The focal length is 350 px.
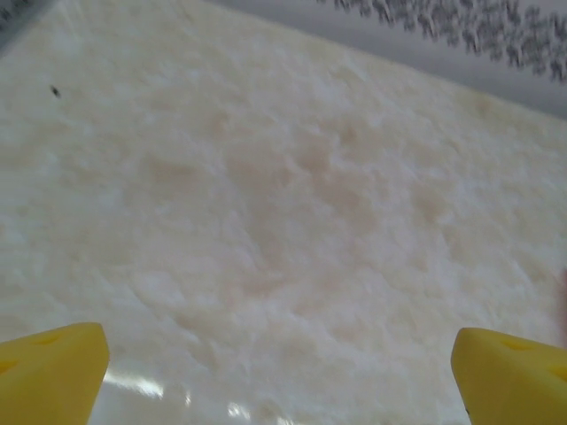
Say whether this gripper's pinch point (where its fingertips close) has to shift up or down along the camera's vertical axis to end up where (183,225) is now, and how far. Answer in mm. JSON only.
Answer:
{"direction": "up", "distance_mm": 25}

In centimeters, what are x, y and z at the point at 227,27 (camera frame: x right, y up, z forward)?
(-6.5, 24.2, 44.4)

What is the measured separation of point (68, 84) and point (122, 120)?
7.5 centimetres

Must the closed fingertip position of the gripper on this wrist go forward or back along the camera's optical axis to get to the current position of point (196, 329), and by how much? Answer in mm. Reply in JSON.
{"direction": "forward", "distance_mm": 186}

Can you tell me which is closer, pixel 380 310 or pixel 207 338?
pixel 207 338

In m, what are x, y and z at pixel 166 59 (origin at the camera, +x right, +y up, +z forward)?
(-0.130, 0.181, 0.402)

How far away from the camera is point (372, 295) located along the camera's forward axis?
31.7 cm

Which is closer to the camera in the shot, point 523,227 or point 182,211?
point 182,211

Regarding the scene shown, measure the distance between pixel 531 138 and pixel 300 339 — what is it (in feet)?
1.33

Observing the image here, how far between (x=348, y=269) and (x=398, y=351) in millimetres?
81

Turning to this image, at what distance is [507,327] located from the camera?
0.33m

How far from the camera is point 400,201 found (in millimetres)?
369

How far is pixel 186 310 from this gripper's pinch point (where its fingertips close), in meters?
0.21

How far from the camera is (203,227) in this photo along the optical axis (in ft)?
1.05

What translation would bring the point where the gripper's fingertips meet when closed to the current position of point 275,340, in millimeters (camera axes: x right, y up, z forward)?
(-3, -69, 193)

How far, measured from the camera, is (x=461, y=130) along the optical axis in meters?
0.43

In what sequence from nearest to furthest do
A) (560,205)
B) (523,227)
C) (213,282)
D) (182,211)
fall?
(213,282) → (182,211) → (523,227) → (560,205)

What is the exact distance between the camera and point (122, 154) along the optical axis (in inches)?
13.33

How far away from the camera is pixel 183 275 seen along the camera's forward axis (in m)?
0.30

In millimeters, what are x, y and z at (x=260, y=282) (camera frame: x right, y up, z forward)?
(-15, -58, 306)

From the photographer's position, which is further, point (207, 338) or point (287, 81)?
point (287, 81)

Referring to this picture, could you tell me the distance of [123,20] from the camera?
0.42 m

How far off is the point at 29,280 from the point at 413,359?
324 millimetres

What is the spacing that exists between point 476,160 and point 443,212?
97 mm

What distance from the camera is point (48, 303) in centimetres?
27.1

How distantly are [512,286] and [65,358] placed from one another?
1.288 feet

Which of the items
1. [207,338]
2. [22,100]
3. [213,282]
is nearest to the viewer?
[207,338]
